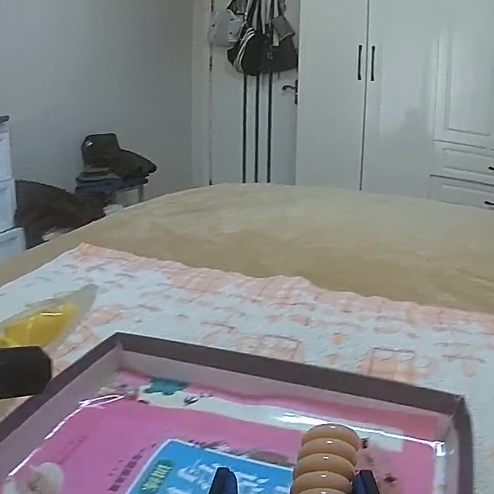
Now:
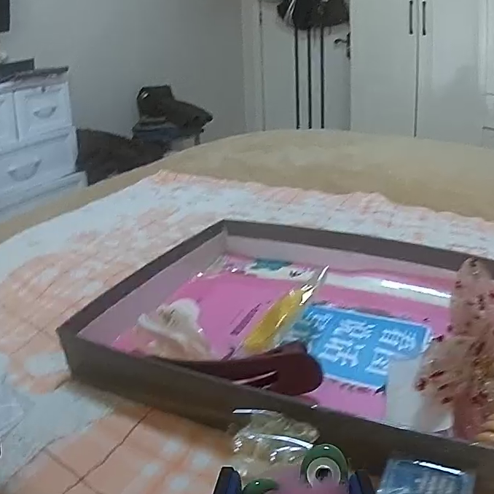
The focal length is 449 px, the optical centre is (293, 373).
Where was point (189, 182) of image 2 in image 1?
[109, 259]
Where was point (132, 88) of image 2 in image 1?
[77, 137]
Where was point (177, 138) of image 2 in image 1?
[120, 189]
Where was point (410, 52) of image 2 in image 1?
[358, 98]
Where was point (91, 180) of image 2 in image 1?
[29, 237]
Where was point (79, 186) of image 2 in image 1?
[17, 244]
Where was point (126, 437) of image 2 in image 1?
out of view
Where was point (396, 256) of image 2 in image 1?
[302, 381]
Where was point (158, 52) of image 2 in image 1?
[105, 99]
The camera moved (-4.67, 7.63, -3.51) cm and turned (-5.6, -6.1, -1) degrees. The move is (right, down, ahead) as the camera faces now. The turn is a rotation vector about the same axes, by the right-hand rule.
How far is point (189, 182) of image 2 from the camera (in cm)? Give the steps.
Same point in image 1: (109, 259)
Lens distortion: too large to triangulate
Depth ≈ 72.8 cm
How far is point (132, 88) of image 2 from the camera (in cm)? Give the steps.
Same point in image 1: (77, 137)
Lens distortion: too large to triangulate
Depth ≈ 198.9 cm
